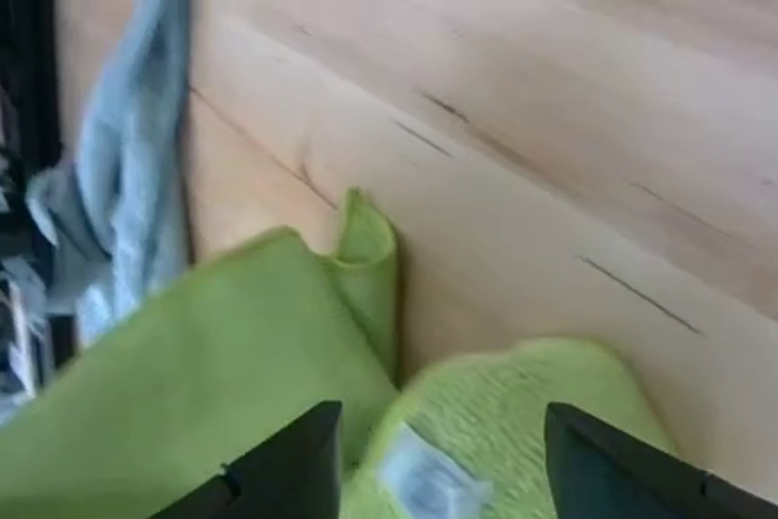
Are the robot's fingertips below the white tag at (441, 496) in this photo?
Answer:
No
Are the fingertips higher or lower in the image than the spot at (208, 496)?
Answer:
Higher
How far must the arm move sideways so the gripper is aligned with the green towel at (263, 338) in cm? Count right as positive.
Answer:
-5.3
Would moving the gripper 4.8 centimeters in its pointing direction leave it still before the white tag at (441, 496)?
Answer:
No
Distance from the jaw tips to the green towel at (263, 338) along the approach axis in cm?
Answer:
8.0
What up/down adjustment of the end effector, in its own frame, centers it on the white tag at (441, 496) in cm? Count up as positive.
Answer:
-3.6
